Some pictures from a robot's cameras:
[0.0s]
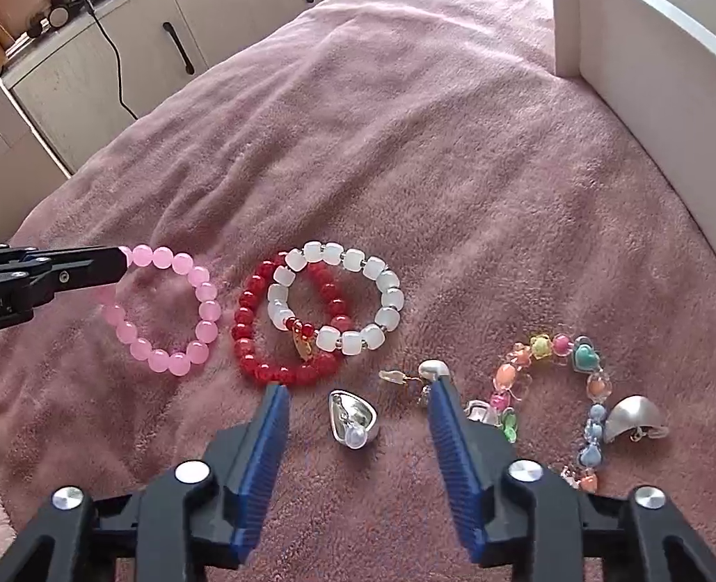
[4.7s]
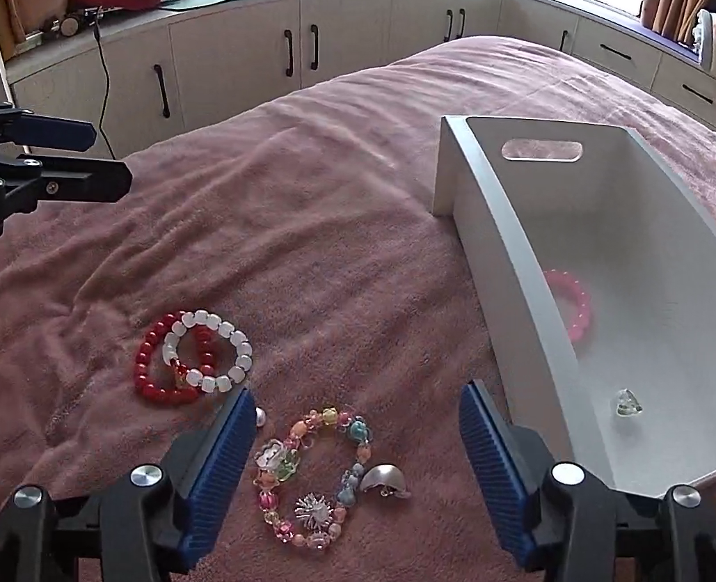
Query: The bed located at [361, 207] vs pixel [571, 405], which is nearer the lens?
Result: Pixel [571, 405] is nearer.
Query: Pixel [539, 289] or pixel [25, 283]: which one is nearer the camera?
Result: It's pixel [539, 289].
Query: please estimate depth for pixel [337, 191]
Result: Depth: 14.9 inches.
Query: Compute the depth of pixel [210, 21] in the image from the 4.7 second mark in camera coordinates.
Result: 30.0 inches from the camera.
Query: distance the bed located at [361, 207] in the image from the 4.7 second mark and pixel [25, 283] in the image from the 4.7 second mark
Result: I get 12.3 inches.
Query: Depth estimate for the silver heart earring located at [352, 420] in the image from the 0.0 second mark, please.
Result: It's 6.4 inches away.
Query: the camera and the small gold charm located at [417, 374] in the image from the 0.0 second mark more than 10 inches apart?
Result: No.
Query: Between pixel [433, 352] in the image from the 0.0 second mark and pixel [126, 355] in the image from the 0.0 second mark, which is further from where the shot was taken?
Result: It's pixel [126, 355] in the image from the 0.0 second mark.
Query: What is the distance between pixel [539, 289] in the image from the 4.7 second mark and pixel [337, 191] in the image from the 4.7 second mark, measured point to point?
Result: It comes to 9.2 inches.
